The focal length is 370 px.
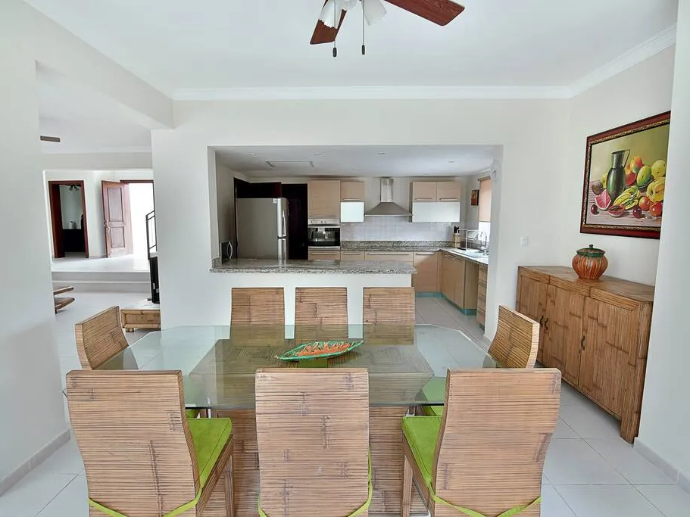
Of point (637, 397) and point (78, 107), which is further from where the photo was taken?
point (78, 107)

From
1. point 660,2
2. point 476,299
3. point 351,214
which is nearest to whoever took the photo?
point 660,2

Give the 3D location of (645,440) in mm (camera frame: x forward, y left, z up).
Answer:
(2168, -1748, -1057)

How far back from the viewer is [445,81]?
3278 mm

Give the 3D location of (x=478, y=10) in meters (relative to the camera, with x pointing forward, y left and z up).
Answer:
(2.13, -0.77, 1.43)

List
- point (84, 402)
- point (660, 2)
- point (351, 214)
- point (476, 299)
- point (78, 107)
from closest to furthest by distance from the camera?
point (84, 402), point (660, 2), point (78, 107), point (476, 299), point (351, 214)

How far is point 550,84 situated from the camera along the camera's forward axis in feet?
11.2

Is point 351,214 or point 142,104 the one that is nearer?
point 142,104

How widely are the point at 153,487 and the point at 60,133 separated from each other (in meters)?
5.33

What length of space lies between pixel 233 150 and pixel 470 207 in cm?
438

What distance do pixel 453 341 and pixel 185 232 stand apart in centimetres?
276

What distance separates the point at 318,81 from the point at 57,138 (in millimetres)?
3931

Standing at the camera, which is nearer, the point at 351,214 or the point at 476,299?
the point at 476,299

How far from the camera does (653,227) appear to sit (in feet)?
8.56

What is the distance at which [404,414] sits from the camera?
182 cm

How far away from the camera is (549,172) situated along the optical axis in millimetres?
3597

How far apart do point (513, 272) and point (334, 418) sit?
3.09 m

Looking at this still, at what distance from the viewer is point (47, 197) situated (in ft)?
29.9

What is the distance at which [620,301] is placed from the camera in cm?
235

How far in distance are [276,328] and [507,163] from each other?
2.72m

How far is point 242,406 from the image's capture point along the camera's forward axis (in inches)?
56.9

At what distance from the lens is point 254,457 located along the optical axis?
5.89 feet

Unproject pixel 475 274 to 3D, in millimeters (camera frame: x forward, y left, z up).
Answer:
(5147, -1813, -221)
